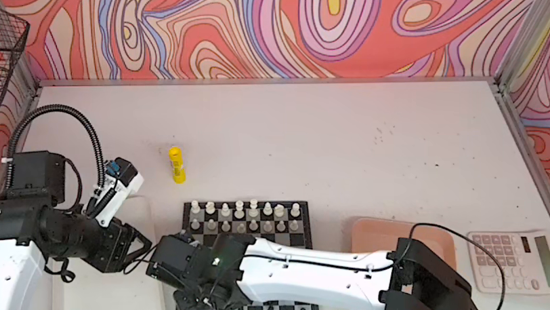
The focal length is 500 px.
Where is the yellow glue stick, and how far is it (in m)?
(175, 153), 0.989 m
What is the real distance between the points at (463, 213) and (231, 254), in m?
0.603
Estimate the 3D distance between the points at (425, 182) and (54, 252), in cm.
76.9
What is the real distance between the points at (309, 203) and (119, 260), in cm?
44.7
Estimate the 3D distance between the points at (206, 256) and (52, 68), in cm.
78.5
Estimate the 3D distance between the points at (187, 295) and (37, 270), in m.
0.290
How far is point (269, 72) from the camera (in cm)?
126.9
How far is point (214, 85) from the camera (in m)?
1.275
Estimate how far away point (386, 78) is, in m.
1.279
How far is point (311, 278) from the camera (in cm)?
54.5
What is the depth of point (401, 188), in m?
1.052
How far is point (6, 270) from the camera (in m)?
0.483
